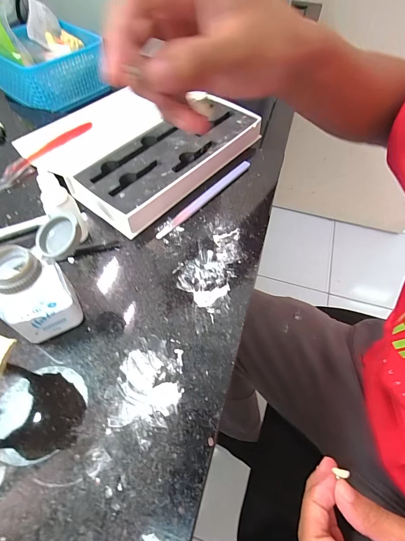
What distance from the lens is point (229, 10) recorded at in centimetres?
16.9

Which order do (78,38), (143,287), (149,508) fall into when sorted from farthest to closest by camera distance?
1. (78,38)
2. (143,287)
3. (149,508)

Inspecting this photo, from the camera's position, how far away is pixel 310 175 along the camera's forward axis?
117.3 centimetres

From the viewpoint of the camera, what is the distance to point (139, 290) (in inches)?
9.75

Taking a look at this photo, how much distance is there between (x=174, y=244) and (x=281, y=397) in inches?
12.50

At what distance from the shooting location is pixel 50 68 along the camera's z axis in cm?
38.9

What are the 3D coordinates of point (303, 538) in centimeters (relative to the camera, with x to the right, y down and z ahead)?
(6.2, 16.3, 18.3)

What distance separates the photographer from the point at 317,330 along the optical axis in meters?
0.499

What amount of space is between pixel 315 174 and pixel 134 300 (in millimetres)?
1125

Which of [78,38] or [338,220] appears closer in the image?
[78,38]

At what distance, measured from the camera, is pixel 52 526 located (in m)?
0.164

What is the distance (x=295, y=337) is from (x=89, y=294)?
1.169 ft

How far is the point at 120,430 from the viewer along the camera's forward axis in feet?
0.625

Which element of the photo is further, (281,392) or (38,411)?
(281,392)

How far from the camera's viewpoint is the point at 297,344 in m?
0.481

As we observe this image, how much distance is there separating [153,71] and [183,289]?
15.1cm

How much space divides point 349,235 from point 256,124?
1.101m

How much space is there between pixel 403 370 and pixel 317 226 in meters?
1.088

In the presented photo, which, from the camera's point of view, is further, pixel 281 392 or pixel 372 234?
pixel 372 234

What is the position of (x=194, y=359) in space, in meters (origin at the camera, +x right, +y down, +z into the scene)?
(-0.006, 0.064, 0.216)

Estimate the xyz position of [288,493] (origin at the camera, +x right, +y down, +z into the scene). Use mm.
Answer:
(134, 345, 464)

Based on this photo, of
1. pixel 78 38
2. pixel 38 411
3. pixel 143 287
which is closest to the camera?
pixel 38 411

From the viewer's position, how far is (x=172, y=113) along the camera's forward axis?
0.606 feet
